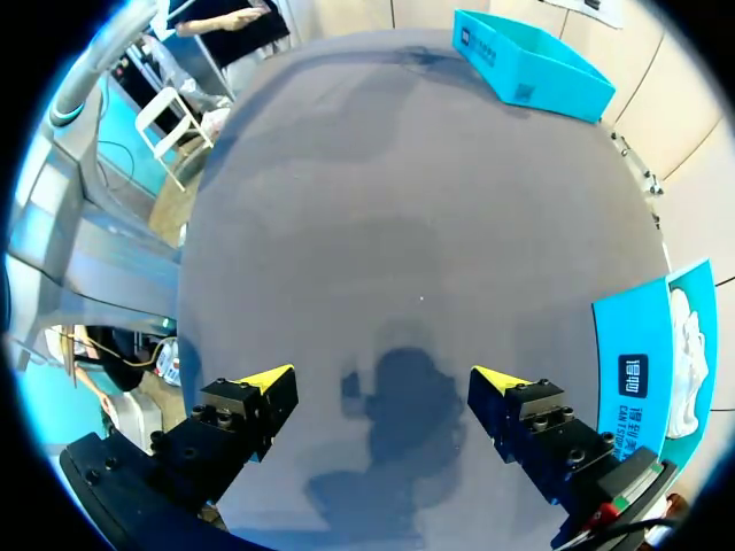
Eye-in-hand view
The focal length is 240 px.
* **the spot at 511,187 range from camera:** 30 centimetres
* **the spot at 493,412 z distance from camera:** 8 centimetres
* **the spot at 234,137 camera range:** 39 centimetres
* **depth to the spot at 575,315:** 25 centimetres
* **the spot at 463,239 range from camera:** 29 centimetres
